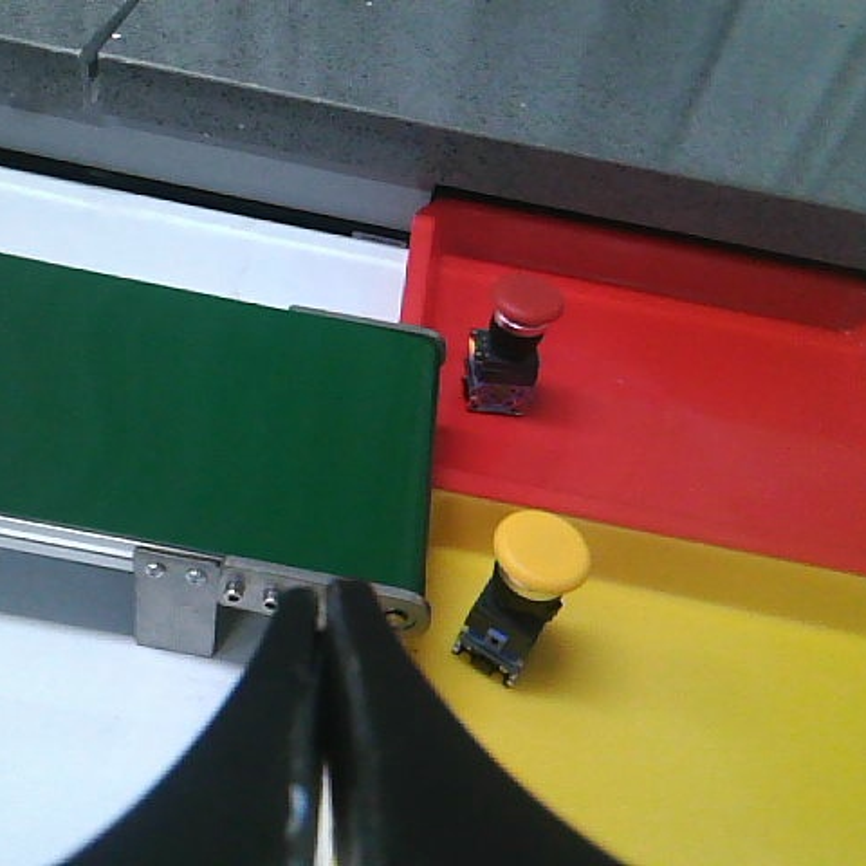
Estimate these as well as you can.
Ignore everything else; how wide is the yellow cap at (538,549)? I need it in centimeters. Approx. 3.6 cm.
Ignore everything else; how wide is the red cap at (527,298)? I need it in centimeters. Approx. 3.6 cm.
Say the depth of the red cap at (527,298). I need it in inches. Approx. 17.9 in.
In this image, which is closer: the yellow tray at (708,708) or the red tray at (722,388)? The yellow tray.
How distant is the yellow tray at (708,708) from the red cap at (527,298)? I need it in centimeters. Approx. 20.8 cm.
